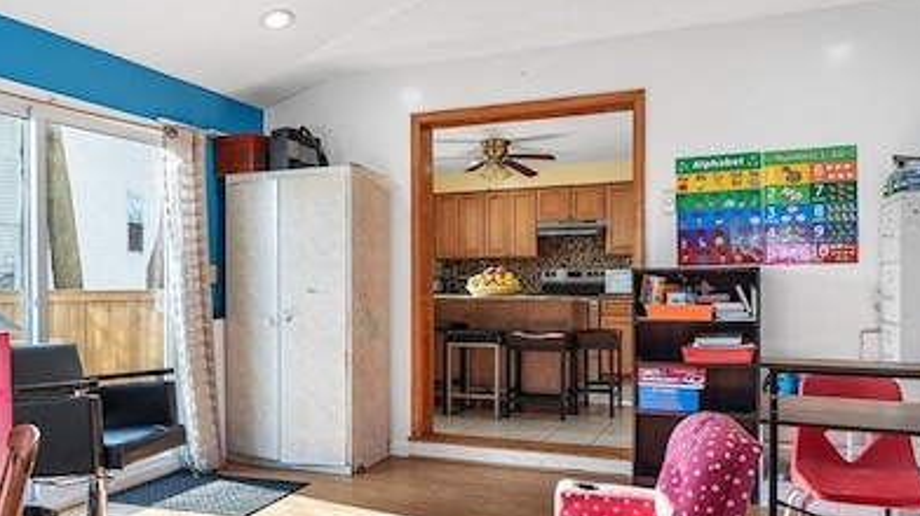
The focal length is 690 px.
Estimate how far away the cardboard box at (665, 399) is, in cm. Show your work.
Endpoints: (636, 398), (700, 401)
Real span ≈ 35.2 cm
Span in the image = sqrt((700 - 636)^2 + (401 - 398)^2) = 64 px
Depth = focal length * real span / span in the image = 690 * 35.2 / 64 = 379.5 cm
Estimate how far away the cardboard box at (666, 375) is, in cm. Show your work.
Endpoints: (636, 373), (705, 376)
Real span ≈ 38.2 cm
Span in the image = sqrt((705 - 636)^2 + (376 - 373)^2) = 69 px
Depth = focal length * real span / span in the image = 690 * 38.2 / 69 = 382.0 cm
